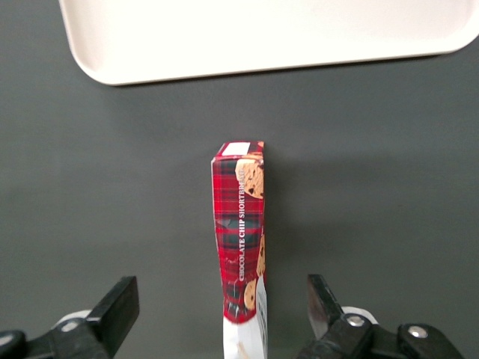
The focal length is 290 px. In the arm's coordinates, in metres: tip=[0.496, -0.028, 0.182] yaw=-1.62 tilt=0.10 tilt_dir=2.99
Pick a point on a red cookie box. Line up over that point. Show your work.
Red cookie box: at (241, 247)
Spot straight below the gripper: (225, 236)
Offset right in the picture ~ 0.011 m
Offset up in the picture ~ -0.008 m
Picture right, in the arm's axes = (cos(yaw), sin(yaw)) = (cos(-1.62), sin(-1.62)) = (-0.049, -0.999)
Picture up, in the arm's axes = (-sin(yaw), cos(yaw)) = (0.999, -0.049)
Move = offset right * picture right + offset up * picture up = 0.011 * (-0.049, -0.999) + (-0.008) * (0.999, -0.049) = (-0.009, -0.011) m
Goal = tip + move = (0.496, -0.028) + (-0.009, -0.011) = (0.487, -0.039) m
Length of the move = sqrt((-0.009)**2 + (-0.011)**2) = 0.014 m
Lined up already (within 0.02 m)? 0.014 < 0.02, so yes
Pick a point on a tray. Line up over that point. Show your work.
Tray: at (261, 37)
Spot straight below the gripper: (225, 236)
Offset right in the picture ~ 0.031 m
Offset up in the picture ~ 0.154 m
Picture right, in the arm's axes = (cos(yaw), sin(yaw)) = (cos(-1.62), sin(-1.62)) = (-0.049, -0.999)
Picture up, in the arm's axes = (-sin(yaw), cos(yaw)) = (0.999, -0.049)
Move = offset right * picture right + offset up * picture up = 0.031 * (-0.049, -0.999) + 0.154 * (0.999, -0.049) = (0.152, -0.039) m
Goal = tip + move = (0.496, -0.028) + (0.152, -0.039) = (0.648, -0.067) m
Length of the move = sqrt(0.152**2 + (-0.039)**2) = 0.157 m
Lined up already (within 0.02 m)? 0.157 >= 0.02, so no
